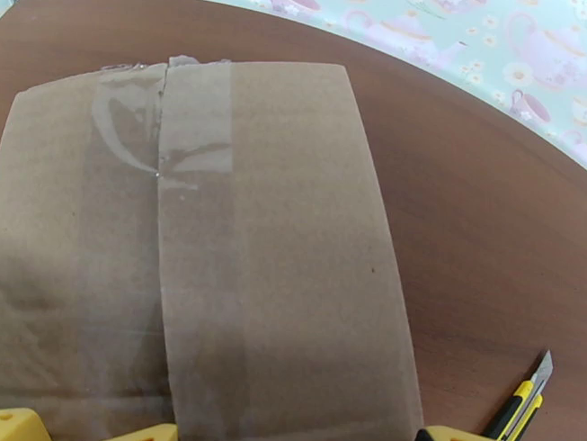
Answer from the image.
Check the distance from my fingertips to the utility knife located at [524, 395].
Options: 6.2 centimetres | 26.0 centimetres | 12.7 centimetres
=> 26.0 centimetres
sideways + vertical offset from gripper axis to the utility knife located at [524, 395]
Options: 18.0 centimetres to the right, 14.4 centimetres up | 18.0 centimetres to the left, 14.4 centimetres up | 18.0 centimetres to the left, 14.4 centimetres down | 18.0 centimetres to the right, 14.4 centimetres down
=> 18.0 centimetres to the right, 14.4 centimetres down
